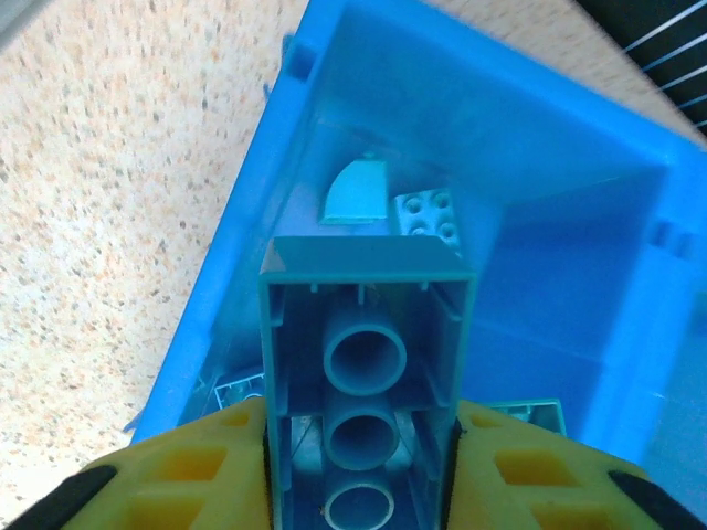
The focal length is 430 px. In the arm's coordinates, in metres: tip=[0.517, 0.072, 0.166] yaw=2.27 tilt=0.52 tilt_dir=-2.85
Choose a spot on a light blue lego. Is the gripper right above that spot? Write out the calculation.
Light blue lego: at (365, 315)
Going straight down, the gripper lands at: (359, 422)
Gap right in the image ~ -0.004 m
Gap up in the image ~ 0.026 m
Image right, in the arm's axes = (cos(yaw), sin(yaw)) = (cos(2.27), sin(2.27)) = (-0.644, 0.765)
Image up, in the arm's axes = (-sin(yaw), cos(yaw)) = (-0.765, -0.644)
Move = gap right * image right + gap up * image up = -0.004 * (-0.644, 0.765) + 0.026 * (-0.765, -0.644) = (-0.017, -0.020) m
Target = tip + move = (0.517, 0.072) + (-0.017, -0.020) = (0.500, 0.052) m
Length of the move = sqrt((-0.017)**2 + (-0.020)**2) = 0.026 m
Lined up (within 0.02 m)? 0.026 >= 0.02, so no
